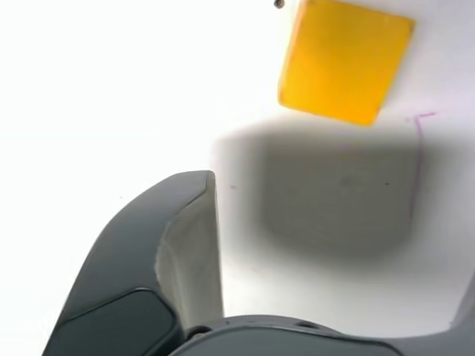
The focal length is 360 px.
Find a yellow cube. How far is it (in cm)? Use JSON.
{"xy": [345, 59], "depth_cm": 13.5}
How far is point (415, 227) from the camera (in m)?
0.205
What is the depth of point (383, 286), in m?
0.228
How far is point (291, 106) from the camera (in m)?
0.147
